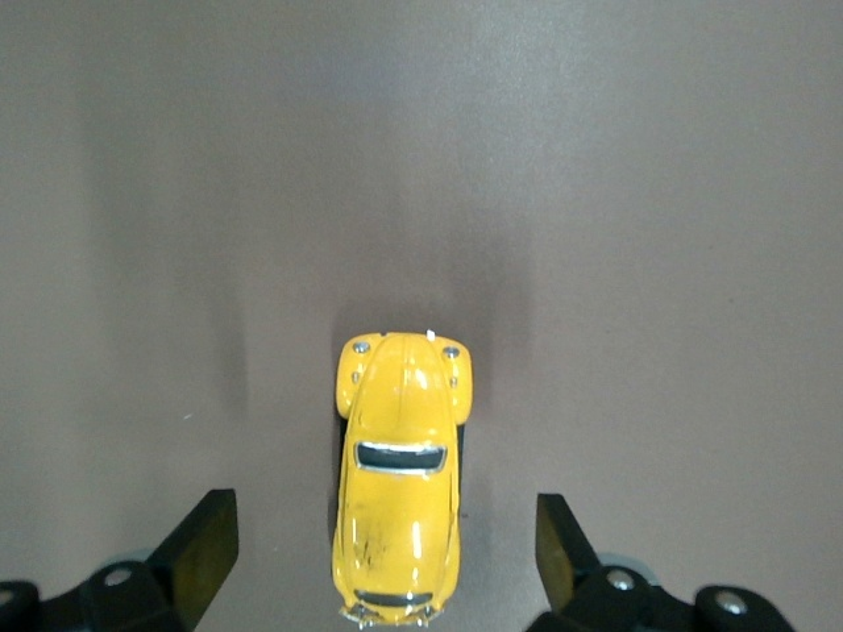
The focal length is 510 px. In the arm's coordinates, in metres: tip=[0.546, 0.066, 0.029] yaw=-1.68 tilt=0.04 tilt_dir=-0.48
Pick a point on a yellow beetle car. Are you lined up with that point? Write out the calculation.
Yellow beetle car: at (399, 478)
Where the gripper would land: (391, 503)
Gap right in the picture ~ 0.003 m
Gap up in the picture ~ 0.010 m
Picture right, in the arm's axes = (cos(yaw), sin(yaw)) = (cos(-1.68), sin(-1.68)) = (-0.109, -0.994)
Picture up, in the arm's axes = (-sin(yaw), cos(yaw)) = (0.994, -0.109)
Move = gap right * picture right + gap up * picture up = 0.003 * (-0.109, -0.994) + 0.010 * (0.994, -0.109) = (0.010, -0.004) m
New position = tip + move = (0.546, 0.066) + (0.010, -0.004) = (0.556, 0.062) m
Length of the move = sqrt(0.010**2 + (-0.004)**2) = 0.011 m
Lined up (within 0.02 m)? 0.011 < 0.02, so yes
